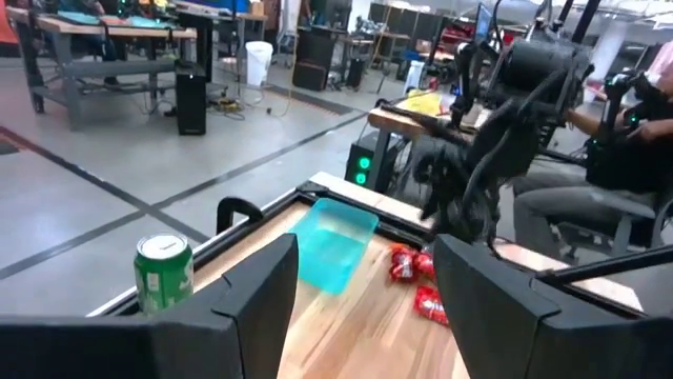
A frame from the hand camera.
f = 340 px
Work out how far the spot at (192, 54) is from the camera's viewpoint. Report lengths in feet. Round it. Close to 13 ft.
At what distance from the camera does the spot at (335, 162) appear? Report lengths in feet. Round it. 11 ft, roughly.
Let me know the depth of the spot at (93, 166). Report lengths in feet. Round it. Its depth is about 8 ft.
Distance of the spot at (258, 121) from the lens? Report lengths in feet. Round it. The spot at (258, 121) sits about 13 ft away.
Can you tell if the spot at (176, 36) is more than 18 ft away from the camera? nope
